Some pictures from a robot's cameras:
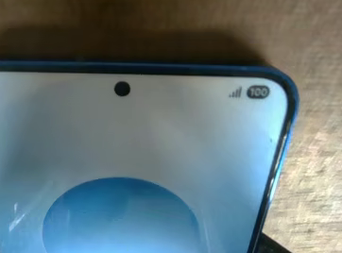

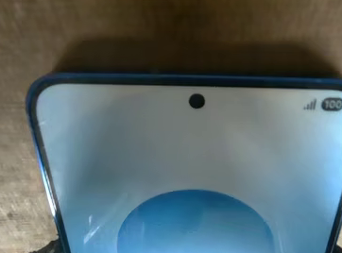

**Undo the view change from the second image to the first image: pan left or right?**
Left.

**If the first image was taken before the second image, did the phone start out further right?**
No.

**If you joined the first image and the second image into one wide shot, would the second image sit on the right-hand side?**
No.

